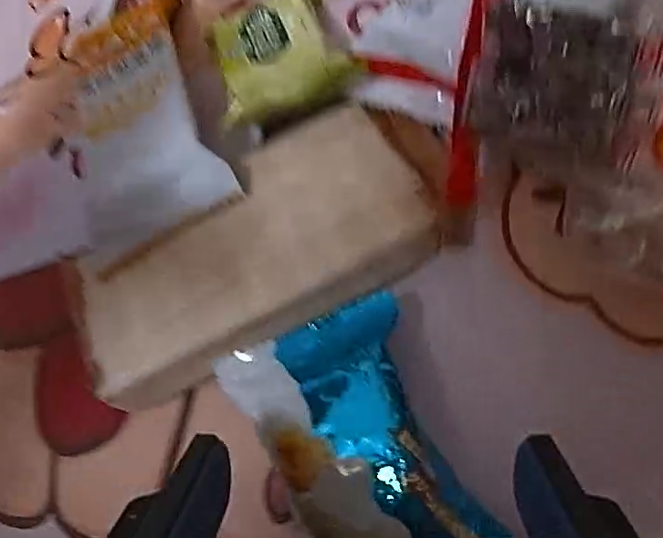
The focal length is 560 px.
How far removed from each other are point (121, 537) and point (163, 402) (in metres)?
0.085

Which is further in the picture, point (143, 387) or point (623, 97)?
point (143, 387)

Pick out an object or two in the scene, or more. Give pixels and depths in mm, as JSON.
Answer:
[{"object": "blue snack packet", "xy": [380, 465], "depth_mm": 124}]

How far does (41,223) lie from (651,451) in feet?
0.750

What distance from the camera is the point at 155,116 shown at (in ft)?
0.573

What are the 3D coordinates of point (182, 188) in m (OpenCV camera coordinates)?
(-0.045, -0.025, 0.164)

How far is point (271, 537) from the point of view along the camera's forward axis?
143 millimetres

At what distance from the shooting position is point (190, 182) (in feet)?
0.538

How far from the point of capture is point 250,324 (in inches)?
5.99

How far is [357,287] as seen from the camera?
156 mm

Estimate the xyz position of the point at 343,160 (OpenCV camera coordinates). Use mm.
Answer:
(3, -33, 165)

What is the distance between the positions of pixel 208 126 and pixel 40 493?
0.476ft

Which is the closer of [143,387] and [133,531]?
[133,531]

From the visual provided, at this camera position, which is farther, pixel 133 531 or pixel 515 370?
pixel 515 370

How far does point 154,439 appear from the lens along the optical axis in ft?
0.530

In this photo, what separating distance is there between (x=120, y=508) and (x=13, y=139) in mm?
177

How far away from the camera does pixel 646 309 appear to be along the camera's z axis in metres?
0.141

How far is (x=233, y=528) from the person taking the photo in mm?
146
